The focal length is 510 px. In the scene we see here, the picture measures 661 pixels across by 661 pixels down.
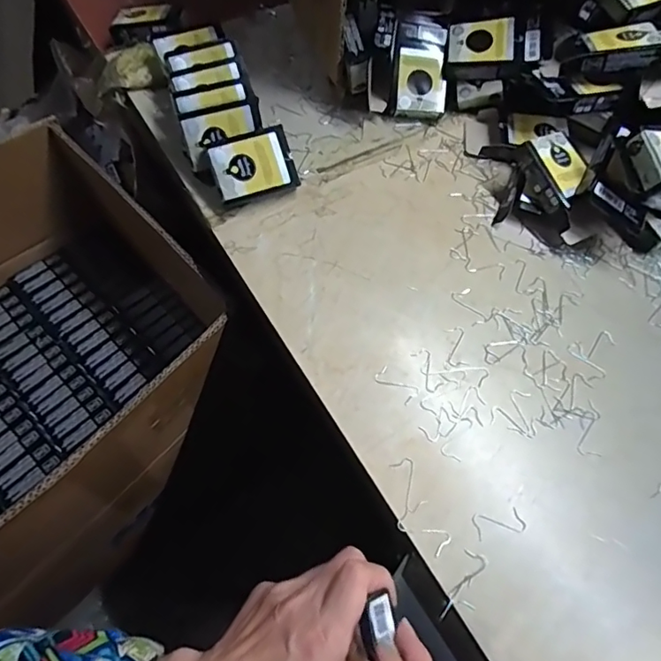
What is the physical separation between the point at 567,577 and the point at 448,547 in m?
0.080

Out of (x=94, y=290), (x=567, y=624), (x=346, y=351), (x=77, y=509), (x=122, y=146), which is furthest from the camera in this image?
(x=122, y=146)

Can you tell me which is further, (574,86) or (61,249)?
(61,249)

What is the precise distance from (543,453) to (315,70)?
44.7cm

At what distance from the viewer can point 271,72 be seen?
546 millimetres

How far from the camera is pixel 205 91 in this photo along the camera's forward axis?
46.1 cm

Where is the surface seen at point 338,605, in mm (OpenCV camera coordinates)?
(4, 149, 274)

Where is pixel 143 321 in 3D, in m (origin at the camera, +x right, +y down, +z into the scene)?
(-0.238, -0.012, 0.644)

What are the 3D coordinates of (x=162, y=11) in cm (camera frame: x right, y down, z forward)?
(-18.2, -34.5, 54.7)

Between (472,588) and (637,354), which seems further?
(637,354)

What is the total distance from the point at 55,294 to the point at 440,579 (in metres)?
0.581

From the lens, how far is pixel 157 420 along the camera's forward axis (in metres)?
0.474

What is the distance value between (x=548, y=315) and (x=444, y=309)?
89 millimetres

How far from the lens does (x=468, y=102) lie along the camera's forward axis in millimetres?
528

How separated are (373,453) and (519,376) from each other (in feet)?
0.442

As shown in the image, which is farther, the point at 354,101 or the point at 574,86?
the point at 354,101

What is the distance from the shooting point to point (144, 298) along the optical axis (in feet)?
2.142

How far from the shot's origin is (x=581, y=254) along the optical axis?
46.1 cm

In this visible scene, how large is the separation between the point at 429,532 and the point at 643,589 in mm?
146

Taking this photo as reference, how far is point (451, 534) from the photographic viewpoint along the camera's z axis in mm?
343

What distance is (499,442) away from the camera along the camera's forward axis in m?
0.375

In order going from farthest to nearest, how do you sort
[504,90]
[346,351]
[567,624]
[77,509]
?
[504,90] > [77,509] > [346,351] > [567,624]

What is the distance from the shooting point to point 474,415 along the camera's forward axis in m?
0.383
